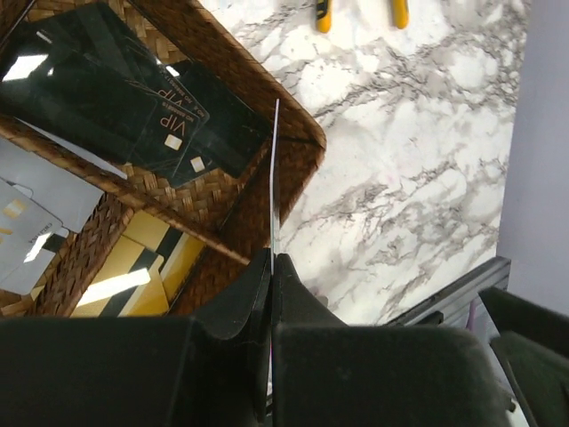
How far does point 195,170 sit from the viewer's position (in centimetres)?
28.4

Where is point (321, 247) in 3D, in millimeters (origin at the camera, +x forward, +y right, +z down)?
(392, 39, 34)

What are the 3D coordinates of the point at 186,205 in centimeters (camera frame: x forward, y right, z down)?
(28.9, -8.4, -1.1)

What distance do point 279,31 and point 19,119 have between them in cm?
20.5

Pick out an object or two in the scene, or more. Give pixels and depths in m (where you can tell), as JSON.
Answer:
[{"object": "thin whitish credit card", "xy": [274, 178]}, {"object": "brown three-compartment tray", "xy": [302, 170], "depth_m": 0.262}]

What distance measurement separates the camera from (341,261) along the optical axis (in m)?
0.416

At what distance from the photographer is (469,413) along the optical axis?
0.091ft

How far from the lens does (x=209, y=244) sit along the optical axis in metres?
0.223

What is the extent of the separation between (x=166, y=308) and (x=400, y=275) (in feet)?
1.075

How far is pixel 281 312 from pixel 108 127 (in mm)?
216

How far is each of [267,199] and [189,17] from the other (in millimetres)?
136

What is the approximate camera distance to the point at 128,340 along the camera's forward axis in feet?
0.104

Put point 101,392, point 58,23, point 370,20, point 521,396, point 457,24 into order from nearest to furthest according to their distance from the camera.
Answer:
point 101,392 → point 521,396 → point 58,23 → point 370,20 → point 457,24

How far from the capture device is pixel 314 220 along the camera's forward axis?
37.5cm

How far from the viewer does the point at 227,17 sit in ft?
0.883

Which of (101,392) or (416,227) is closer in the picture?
(101,392)

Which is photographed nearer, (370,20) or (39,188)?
(39,188)

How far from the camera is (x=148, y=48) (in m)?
0.240
